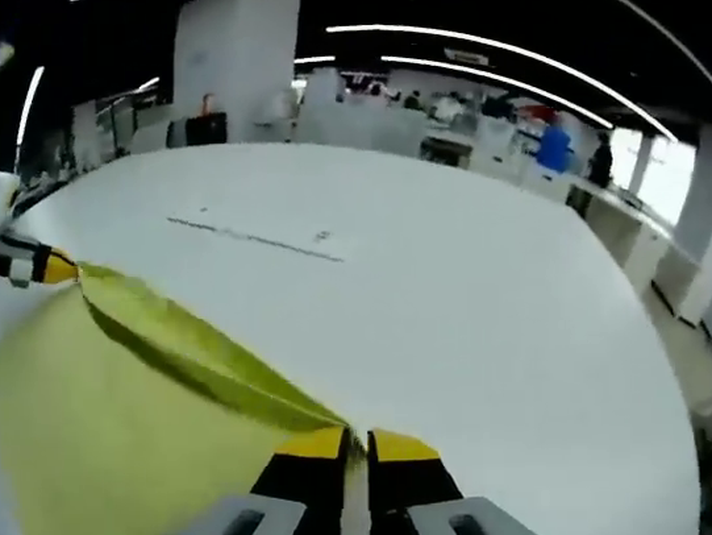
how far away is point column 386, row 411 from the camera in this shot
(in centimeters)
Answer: 13.9 cm, roughly.
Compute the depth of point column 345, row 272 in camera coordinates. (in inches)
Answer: Roughly 9.9 in.
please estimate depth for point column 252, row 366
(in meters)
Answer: 0.141 m from the camera.
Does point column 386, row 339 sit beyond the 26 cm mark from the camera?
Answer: nope
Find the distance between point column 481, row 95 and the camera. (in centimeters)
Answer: Maybe 466.0 cm.
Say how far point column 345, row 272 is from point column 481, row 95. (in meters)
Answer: Somewhere around 6.320 m.
